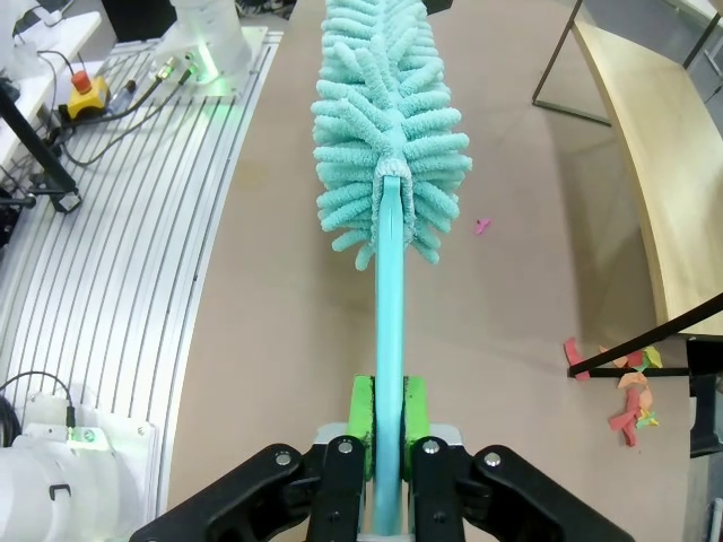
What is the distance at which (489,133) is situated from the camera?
1.660ft

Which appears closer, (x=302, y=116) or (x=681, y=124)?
(x=681, y=124)

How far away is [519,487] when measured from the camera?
0.289 feet

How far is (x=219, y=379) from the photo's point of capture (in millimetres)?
379

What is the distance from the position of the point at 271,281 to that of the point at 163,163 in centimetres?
39.2

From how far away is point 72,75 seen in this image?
613 mm

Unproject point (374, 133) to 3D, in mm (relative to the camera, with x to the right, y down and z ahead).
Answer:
(6, -55, 145)

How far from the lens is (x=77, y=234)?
0.581 meters

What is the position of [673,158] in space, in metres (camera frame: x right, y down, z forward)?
(0.315, -0.122, 0.308)

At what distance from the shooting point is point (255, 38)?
752mm

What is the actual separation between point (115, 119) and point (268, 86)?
37.3 cm

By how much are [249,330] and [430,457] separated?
1.058 feet

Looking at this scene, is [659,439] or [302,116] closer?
[659,439]

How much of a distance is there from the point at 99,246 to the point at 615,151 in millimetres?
828

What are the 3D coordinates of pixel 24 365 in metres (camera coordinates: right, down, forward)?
(-0.545, 0.138, 0.494)

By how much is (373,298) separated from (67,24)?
3.273 ft

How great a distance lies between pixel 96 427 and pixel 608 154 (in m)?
0.841

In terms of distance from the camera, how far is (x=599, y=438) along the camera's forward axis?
0.365m

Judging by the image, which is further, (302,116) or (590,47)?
(302,116)

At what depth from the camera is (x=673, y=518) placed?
323mm

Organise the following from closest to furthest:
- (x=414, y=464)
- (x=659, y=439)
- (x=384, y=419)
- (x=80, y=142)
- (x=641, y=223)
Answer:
(x=414, y=464) < (x=384, y=419) < (x=641, y=223) < (x=659, y=439) < (x=80, y=142)

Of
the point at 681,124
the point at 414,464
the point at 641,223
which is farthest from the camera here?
the point at 681,124

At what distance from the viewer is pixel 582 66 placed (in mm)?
589
